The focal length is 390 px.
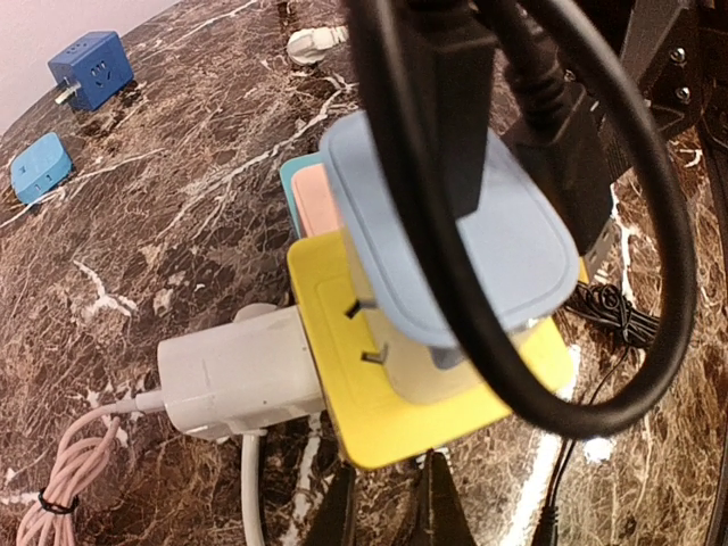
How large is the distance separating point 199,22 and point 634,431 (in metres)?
0.575

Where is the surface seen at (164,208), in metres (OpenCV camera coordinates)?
(-0.122, -0.042, 0.229)

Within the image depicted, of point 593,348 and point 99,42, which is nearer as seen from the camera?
point 593,348

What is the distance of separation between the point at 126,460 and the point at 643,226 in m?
0.339

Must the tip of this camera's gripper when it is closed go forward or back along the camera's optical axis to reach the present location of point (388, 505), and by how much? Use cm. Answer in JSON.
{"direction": "back", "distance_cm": 2.2}

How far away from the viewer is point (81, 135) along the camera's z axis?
281mm

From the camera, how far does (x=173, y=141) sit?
26.4 centimetres

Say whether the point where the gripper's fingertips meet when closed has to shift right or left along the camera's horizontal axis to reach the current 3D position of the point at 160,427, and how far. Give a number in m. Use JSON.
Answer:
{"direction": "left", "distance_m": 0.094}

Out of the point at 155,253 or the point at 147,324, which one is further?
the point at 155,253

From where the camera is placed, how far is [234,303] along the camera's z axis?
0.638 feet

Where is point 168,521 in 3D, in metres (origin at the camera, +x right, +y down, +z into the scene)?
(-0.084, 0.111, 0.138)

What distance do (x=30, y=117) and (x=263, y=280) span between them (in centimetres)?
39.1

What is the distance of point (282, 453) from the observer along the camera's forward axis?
156 mm

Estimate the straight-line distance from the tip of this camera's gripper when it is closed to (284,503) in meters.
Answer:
0.075

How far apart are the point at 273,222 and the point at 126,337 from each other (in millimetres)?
106

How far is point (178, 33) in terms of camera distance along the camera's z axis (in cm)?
38.0

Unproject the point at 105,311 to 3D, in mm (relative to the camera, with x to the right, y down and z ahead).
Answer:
(-143, 21, 192)

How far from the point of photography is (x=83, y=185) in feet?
0.808

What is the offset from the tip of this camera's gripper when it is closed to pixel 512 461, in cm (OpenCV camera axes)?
(6.8, 3.0, 5.9)

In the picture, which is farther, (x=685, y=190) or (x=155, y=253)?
(x=685, y=190)

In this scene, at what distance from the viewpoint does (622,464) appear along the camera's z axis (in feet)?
0.474

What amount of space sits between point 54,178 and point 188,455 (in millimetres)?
250

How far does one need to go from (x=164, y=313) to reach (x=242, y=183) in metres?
0.096

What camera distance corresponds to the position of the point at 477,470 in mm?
150

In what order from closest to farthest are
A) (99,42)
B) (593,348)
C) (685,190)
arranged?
(593,348) < (685,190) < (99,42)

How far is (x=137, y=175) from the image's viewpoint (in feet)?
0.809

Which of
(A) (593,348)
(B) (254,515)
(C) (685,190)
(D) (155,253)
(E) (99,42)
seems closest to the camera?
(B) (254,515)
